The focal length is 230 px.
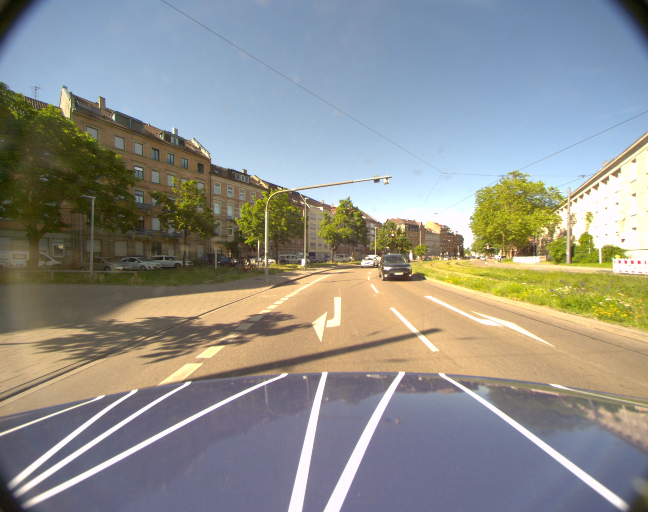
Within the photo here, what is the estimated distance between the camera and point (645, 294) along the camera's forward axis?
7.43 m

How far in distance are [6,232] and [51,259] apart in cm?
557

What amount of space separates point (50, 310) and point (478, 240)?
90.0 meters

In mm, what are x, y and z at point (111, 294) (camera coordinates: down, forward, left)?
(1525, 9598, 9033)

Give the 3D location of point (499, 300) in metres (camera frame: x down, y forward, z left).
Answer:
(1.38, 7.57, -5.79)

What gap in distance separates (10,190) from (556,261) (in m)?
48.0

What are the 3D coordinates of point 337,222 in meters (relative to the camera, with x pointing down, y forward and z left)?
(-6.75, 42.10, -2.23)

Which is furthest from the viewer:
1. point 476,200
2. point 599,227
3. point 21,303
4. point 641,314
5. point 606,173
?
point 476,200

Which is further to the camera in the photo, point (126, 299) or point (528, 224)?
point (528, 224)

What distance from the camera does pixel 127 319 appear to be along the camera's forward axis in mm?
6158

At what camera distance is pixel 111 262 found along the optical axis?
20770 mm

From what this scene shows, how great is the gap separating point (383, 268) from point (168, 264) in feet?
72.6

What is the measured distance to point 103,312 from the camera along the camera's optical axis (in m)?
6.69

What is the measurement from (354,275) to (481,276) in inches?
386

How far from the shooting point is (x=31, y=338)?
4.67 metres

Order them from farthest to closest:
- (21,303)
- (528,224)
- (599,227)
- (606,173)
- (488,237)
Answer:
(488,237)
(528,224)
(599,227)
(606,173)
(21,303)

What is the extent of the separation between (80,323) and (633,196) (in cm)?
4332

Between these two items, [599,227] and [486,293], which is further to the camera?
[599,227]

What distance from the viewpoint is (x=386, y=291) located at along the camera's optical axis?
426 inches

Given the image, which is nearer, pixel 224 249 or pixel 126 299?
pixel 126 299

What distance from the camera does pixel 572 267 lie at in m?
22.9

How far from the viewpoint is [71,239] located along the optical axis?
2626 centimetres

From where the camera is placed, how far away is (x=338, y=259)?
51.8 m
